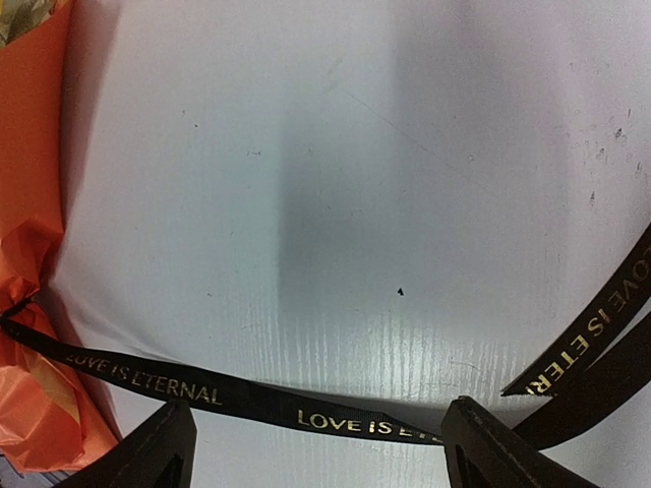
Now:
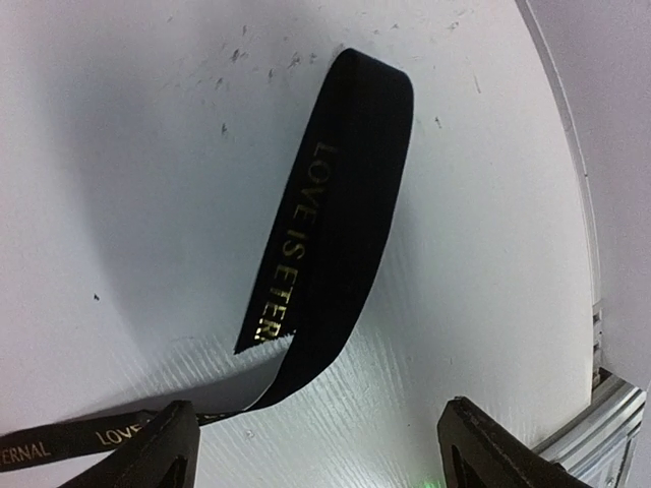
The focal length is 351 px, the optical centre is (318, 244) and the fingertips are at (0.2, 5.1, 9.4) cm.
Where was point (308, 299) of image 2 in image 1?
[583, 373]
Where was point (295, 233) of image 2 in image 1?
[603, 314]
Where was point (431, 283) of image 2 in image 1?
out of view
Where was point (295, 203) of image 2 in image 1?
[614, 289]
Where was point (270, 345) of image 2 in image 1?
[532, 398]
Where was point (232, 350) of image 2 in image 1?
[500, 390]
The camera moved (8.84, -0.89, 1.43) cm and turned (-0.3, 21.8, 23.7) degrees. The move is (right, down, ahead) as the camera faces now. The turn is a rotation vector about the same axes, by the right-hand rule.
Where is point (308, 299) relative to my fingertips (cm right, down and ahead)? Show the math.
Same point in image 1: (583, 373)
Lens distortion: too large to triangulate
Estimated depth: about 15.2 cm
Right of the camera = (x - centre x) * depth / focal length = (308 - 318) * 15.2 / 351 = -0.4 cm
Down from the camera = (y - centre y) * depth / focal length = (299 - 244) * 15.2 / 351 = 2.4 cm
From the fingertips = (right, down, depth) - fingertips = (-0.4, 2.4, 15.2) - (0.2, 5.1, 9.4) = (-0.6, -2.7, 5.8) cm
Between the fingers? no
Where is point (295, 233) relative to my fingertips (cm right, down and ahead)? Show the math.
Same point in image 1: (603, 314)
Lens distortion: too large to triangulate
Estimated depth: about 14.8 cm
Right of the camera = (x - centre x) * depth / focal length = (295 - 318) * 14.8 / 351 = -1.0 cm
Down from the camera = (y - centre y) * depth / focal length = (233 - 244) * 14.8 / 351 = -0.5 cm
From the fingertips = (right, down, depth) - fingertips = (-1.0, -0.5, 14.8) - (0.2, 5.1, 9.4) = (-1.2, -5.6, 5.4) cm
Between the fingers? no
